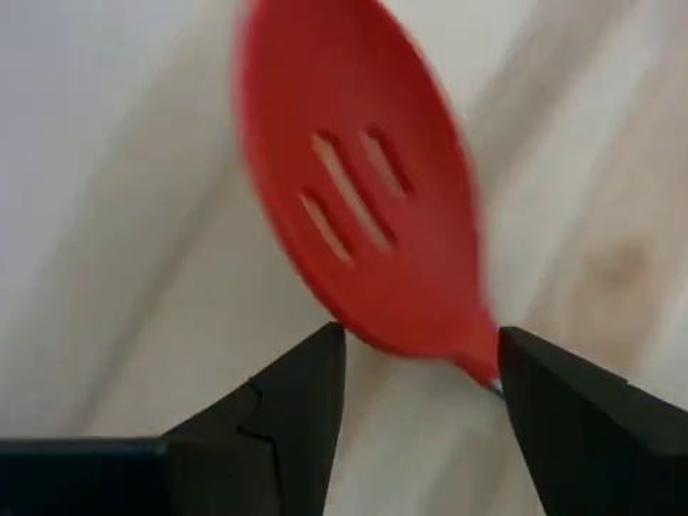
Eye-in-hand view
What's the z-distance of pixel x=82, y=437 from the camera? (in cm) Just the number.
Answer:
14.3
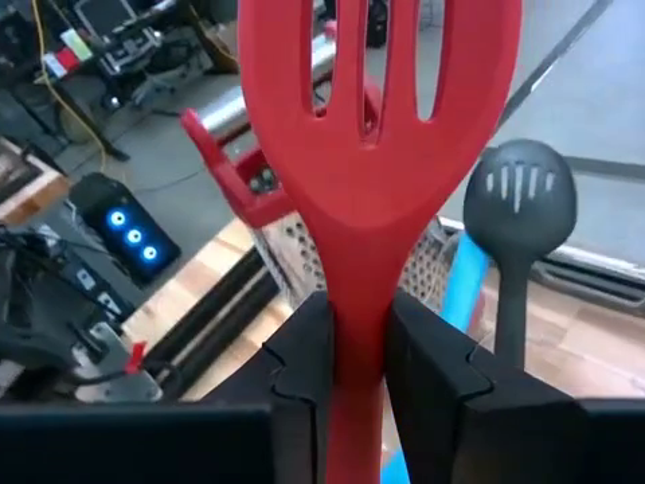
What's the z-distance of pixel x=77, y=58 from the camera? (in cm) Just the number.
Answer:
309.2
